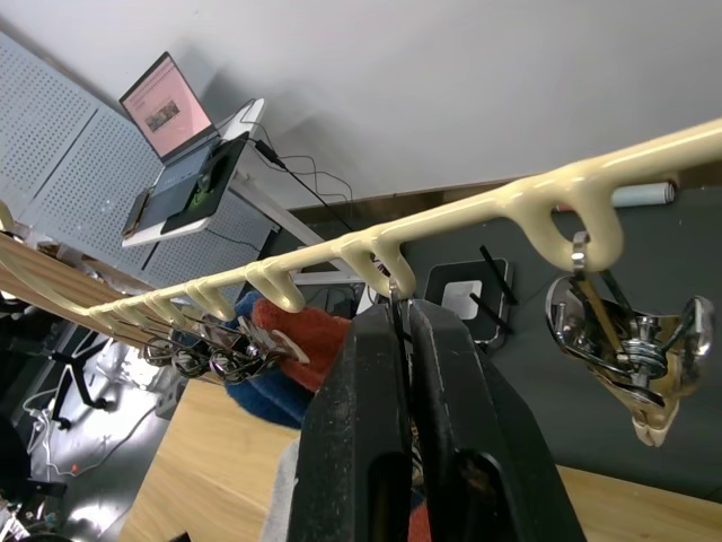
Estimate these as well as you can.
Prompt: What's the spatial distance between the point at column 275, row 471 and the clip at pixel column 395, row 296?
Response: 0.373 meters

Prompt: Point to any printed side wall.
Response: Printed side wall not visible

